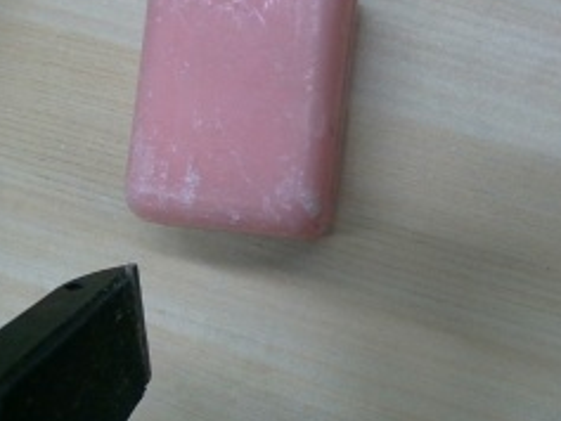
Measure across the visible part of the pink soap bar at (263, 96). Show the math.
Physical size ≈ 5.2 cm
Edges: (141, 83), (344, 105)
Size in the image = sqrt((344 - 141)^2 + (105 - 83)^2) = 204 px
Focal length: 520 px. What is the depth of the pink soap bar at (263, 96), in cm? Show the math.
Depth = focal length * physical size / size in the image = 520 * 5.2 / 204 = 13.3 cm
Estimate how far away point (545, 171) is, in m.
0.147
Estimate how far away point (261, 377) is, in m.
0.156
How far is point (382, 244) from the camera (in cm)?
15.2
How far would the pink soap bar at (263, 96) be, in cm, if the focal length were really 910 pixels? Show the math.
Depth = focal length * physical size / size in the image = 910 * 5.2 / 204 = 23.2 cm
